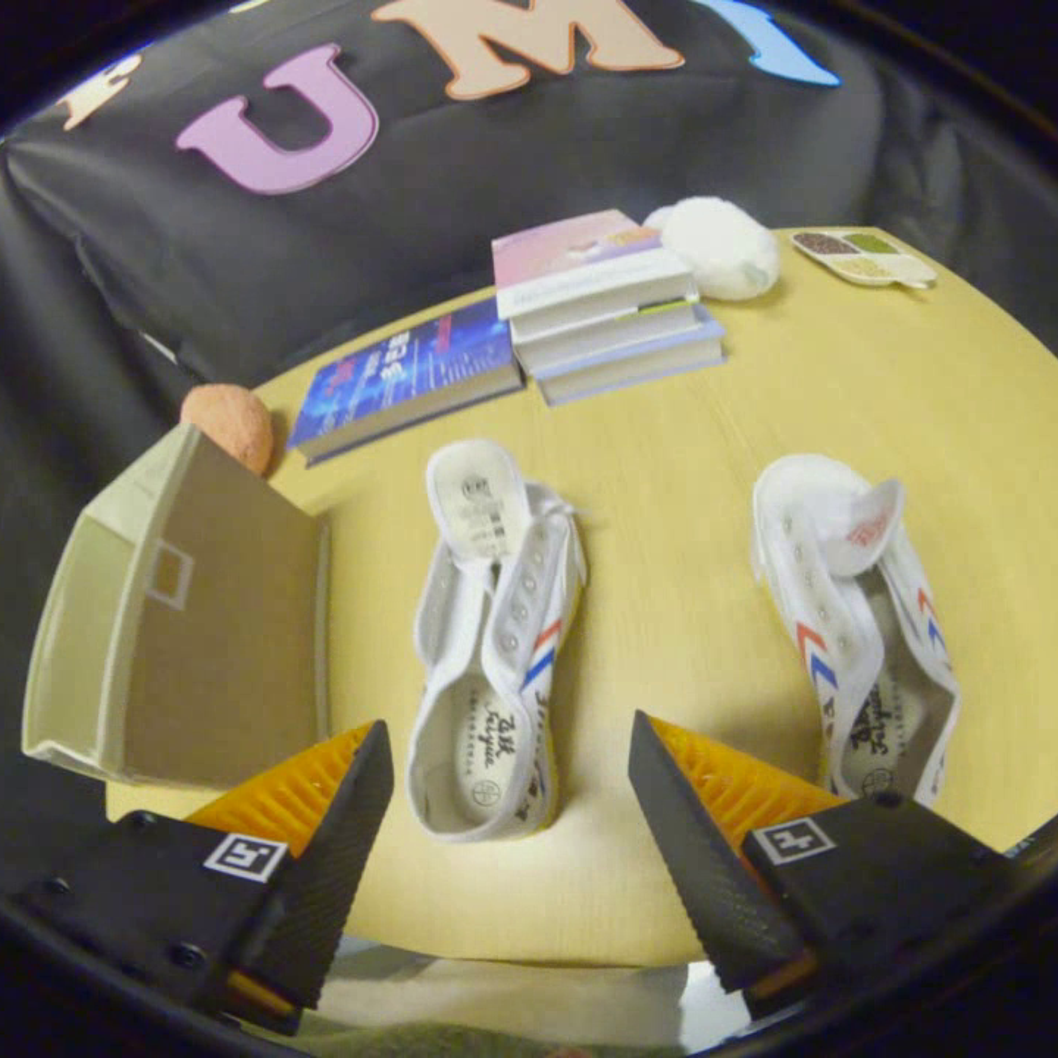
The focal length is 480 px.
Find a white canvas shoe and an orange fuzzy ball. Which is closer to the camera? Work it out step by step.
White canvas shoe: at (481, 644), depth ≈ 21.4 cm
Orange fuzzy ball: at (227, 413), depth ≈ 48.3 cm
Comparison: 21.4 < 48.3
Closer: white canvas shoe
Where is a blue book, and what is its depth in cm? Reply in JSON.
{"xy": [443, 365], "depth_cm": 43.2}
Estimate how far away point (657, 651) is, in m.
0.250
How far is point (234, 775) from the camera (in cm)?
20.9
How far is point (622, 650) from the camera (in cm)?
25.8
